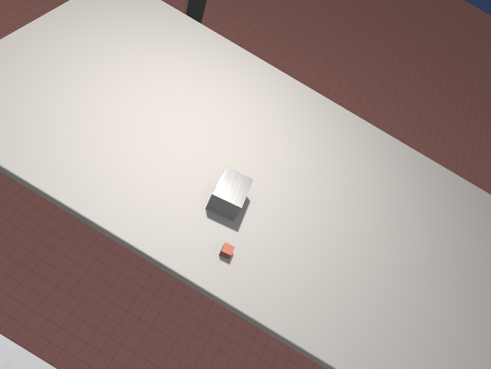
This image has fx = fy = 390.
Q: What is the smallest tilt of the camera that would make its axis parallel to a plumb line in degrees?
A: 37 deg
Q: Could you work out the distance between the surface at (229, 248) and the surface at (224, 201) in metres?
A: 0.11m
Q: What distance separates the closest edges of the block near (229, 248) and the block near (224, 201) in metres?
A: 0.07m
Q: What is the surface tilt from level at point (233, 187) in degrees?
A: 0 deg
